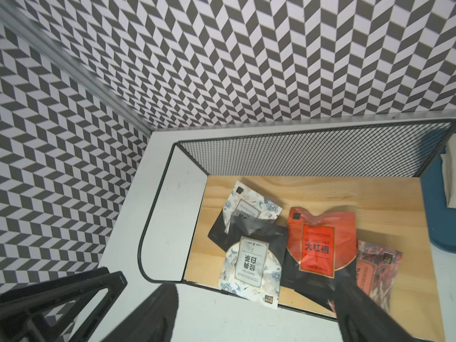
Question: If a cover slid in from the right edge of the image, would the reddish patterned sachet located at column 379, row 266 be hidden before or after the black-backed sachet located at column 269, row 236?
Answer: Before

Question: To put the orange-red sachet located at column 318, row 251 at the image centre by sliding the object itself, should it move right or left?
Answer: Left

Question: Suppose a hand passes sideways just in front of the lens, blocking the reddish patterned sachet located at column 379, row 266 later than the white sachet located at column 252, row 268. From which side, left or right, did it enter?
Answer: Left

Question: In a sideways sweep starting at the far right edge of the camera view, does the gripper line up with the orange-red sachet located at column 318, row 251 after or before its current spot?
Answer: Before

